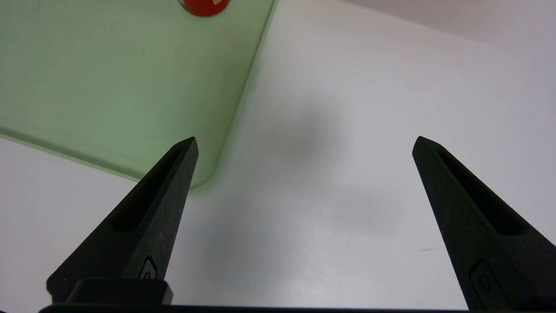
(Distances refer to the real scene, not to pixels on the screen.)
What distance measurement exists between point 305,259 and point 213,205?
94mm

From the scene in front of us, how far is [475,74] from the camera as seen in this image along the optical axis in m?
0.27

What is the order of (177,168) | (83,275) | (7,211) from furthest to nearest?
1. (7,211)
2. (177,168)
3. (83,275)

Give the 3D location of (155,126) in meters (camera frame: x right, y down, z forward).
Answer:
(-0.114, -0.030, 0.259)

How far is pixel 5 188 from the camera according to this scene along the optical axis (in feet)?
0.83

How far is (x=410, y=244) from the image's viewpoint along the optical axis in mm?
250

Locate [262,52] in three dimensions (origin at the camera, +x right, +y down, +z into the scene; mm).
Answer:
(-17, -101, 269)

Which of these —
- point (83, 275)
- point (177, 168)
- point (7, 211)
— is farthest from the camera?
point (7, 211)

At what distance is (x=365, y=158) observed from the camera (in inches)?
10.19

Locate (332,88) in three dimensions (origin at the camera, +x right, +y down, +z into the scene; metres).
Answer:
(0.050, -0.066, 0.266)

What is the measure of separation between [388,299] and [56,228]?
301 mm

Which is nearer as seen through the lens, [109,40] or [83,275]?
[83,275]

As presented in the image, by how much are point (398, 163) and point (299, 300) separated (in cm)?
15.0

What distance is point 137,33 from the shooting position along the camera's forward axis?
0.879 ft

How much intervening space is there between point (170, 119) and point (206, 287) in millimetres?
154

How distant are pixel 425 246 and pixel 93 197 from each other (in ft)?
0.99

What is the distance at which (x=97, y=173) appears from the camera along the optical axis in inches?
10.02

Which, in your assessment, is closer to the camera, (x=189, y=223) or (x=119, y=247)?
(x=119, y=247)

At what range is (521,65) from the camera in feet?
0.89

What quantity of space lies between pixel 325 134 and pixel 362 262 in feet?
0.39

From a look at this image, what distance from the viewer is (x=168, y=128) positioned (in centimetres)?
25.8

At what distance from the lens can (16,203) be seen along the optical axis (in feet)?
0.82
